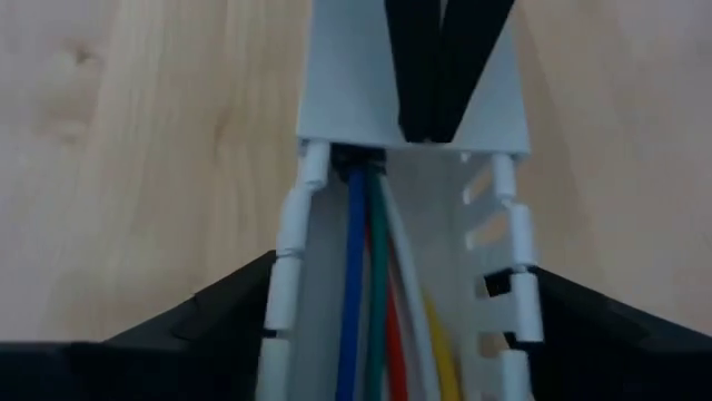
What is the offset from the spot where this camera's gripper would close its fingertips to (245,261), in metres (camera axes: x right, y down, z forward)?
(-0.045, -0.001, 0.002)

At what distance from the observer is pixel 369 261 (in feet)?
0.347

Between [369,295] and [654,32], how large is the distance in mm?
176

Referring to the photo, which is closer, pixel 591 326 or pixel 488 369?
pixel 591 326

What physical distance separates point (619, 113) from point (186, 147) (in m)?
0.166

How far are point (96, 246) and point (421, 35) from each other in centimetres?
11.2

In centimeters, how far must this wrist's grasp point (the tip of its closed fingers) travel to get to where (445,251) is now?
2.0

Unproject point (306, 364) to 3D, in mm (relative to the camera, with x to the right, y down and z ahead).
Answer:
(-15, 46, 102)

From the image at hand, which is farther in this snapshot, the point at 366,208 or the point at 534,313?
the point at 366,208

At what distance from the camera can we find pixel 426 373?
98 mm

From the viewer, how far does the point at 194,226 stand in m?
0.114

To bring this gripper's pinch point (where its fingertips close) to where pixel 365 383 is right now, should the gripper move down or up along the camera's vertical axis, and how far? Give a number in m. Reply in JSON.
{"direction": "down", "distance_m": 0.029}

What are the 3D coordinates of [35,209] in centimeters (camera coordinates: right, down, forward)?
(-10.2, 0.2, 11.3)

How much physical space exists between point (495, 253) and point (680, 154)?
102 millimetres

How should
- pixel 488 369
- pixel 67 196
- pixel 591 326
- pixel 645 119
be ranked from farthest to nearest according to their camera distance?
pixel 645 119 → pixel 67 196 → pixel 488 369 → pixel 591 326

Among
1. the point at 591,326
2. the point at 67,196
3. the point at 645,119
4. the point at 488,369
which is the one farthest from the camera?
the point at 645,119

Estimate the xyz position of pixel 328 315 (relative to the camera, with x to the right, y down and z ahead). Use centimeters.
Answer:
(-0.9, 3.3, 10.7)

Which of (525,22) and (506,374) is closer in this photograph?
(506,374)

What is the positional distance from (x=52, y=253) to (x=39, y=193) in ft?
0.072

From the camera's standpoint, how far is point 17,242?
0.109 metres

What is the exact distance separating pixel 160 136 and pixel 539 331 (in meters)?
0.129

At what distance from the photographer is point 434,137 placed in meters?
0.096

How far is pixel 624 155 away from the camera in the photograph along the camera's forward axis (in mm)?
135

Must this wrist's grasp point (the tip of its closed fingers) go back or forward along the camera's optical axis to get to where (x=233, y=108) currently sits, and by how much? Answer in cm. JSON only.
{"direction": "forward", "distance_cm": 2.1}

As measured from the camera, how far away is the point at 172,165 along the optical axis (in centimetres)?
12.1

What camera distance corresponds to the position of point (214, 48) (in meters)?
0.140

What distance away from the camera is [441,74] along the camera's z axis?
88 millimetres
